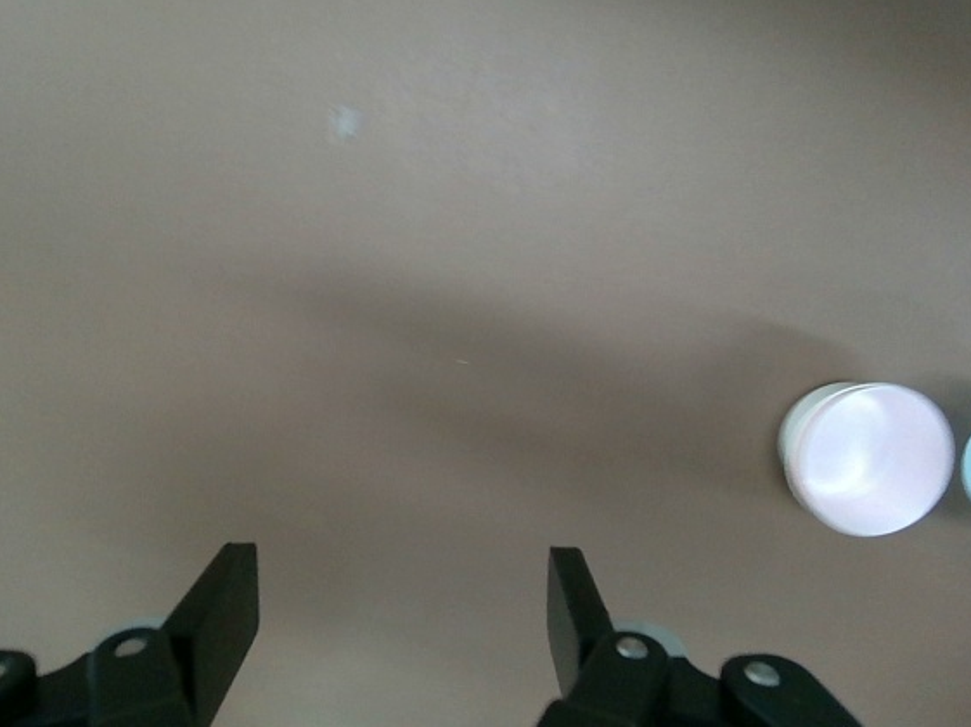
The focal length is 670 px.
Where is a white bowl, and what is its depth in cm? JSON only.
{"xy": [868, 449], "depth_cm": 53.8}
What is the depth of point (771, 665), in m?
0.10
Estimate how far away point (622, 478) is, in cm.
58.9
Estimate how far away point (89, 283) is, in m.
0.58
